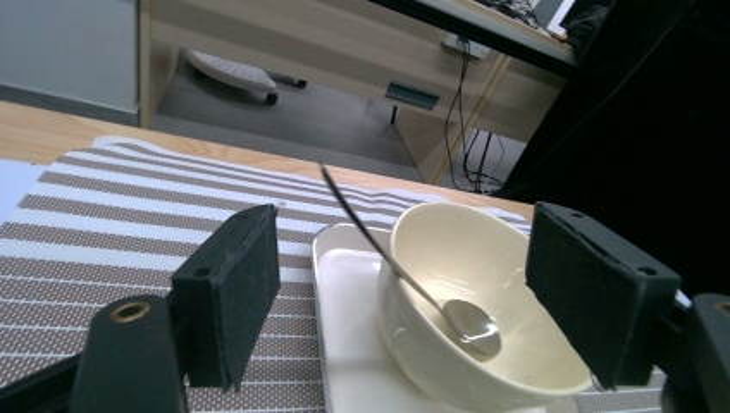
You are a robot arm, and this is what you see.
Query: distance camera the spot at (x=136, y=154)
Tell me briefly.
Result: Approximately 28.1 cm.
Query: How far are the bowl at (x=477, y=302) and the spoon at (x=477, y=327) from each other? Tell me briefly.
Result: Just about 2.2 cm.
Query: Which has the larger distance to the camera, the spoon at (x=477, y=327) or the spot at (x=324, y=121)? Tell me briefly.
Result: Farther: the spot at (x=324, y=121)
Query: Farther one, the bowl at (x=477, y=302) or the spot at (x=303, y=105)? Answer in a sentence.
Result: The spot at (x=303, y=105) is farther.
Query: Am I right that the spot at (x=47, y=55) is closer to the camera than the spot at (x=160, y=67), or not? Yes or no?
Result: yes
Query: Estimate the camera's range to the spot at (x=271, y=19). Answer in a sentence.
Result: It's roughly 112.0 cm from the lens.
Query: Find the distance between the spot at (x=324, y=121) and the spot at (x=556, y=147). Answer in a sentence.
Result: I'd say 102.5 cm.
